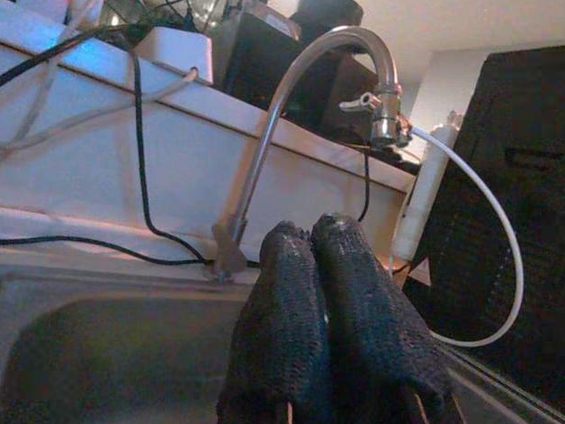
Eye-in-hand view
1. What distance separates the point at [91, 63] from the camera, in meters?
~0.383 m
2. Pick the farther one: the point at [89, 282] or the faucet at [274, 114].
The faucet at [274, 114]
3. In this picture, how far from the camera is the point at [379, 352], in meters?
~0.057 m
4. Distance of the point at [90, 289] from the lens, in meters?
~0.375 m
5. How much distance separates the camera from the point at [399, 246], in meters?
~0.654 m
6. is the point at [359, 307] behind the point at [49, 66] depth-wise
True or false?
False
